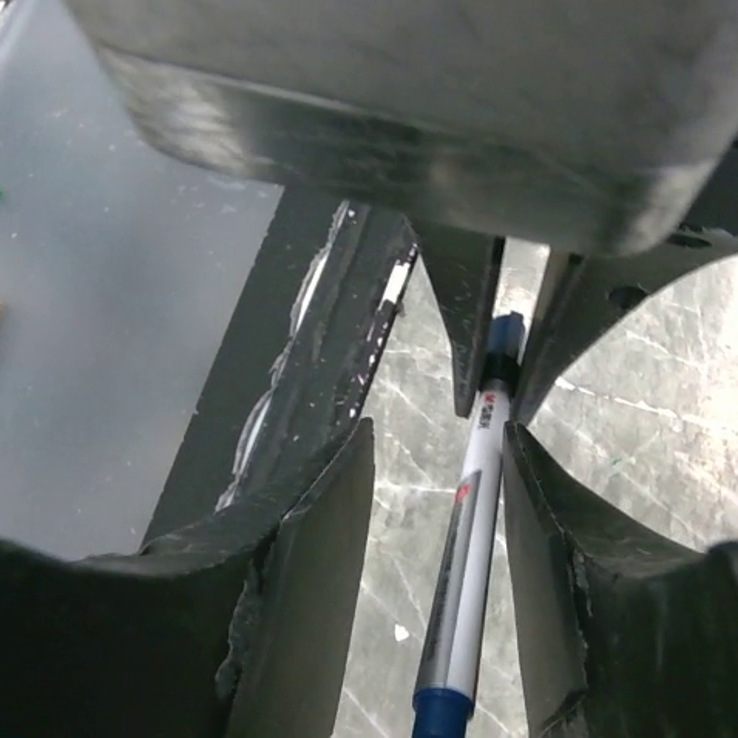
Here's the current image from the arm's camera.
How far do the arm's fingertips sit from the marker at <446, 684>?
5.8 cm.
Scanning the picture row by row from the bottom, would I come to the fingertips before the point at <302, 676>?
No.
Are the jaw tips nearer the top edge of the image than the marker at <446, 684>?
Yes.
